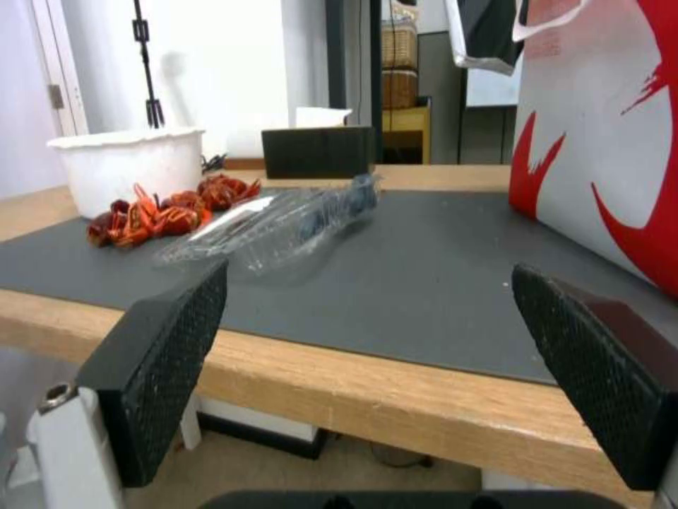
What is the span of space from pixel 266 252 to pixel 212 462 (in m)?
1.040

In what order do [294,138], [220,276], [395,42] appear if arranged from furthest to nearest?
1. [395,42]
2. [294,138]
3. [220,276]

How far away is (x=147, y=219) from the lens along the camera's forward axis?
0.426 m

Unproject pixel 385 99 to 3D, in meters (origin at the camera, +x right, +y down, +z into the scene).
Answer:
(0.301, -0.780, 2.256)

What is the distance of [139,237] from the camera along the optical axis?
417mm

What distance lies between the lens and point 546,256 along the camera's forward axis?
0.323m

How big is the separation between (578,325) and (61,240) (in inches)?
22.26

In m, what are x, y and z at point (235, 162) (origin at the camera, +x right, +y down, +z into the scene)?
(-0.277, -0.186, 0.904)

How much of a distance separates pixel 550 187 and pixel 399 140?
2.203 m

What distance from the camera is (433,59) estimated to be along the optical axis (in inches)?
99.60

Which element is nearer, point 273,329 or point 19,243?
point 273,329

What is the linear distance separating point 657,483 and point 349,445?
1.202 meters

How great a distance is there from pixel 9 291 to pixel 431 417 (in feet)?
1.325

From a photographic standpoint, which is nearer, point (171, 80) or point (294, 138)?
point (294, 138)

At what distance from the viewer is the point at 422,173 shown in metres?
0.700

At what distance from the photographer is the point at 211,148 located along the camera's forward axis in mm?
965

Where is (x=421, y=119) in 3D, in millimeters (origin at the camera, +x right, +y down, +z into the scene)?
(555, -698, 2321)

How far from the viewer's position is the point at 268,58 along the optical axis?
835 millimetres

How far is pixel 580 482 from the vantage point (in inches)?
6.07

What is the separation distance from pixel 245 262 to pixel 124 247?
18.0cm

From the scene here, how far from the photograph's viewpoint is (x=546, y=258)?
1.038ft

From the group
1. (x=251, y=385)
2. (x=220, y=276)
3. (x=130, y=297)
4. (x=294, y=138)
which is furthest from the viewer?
(x=294, y=138)
